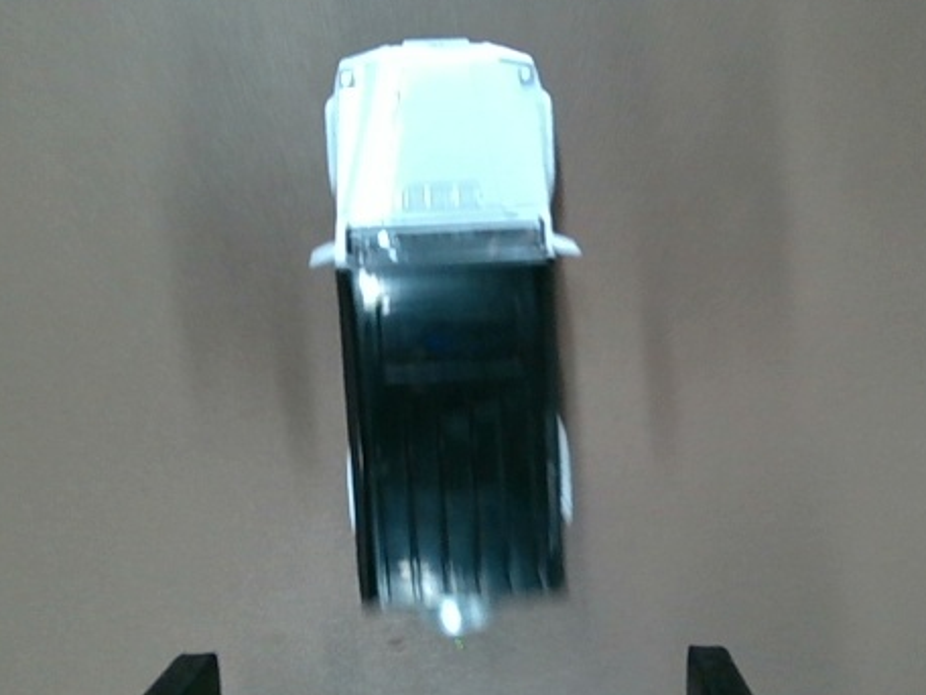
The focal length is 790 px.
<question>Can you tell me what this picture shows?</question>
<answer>A toy vehicle with a white hood and a black roof is seen from above on a plain brownish-grey surface, with two dark gripper tips at the bottom edge.</answer>
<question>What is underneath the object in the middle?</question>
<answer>a plain brownish-grey surface</answer>
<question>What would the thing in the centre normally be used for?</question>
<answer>playing, as a toy car</answer>
<question>Looking at the wrist feed, should the fingers be moved up or down to point at the jeep located at [451, 409]?</question>
<answer>Up</answer>
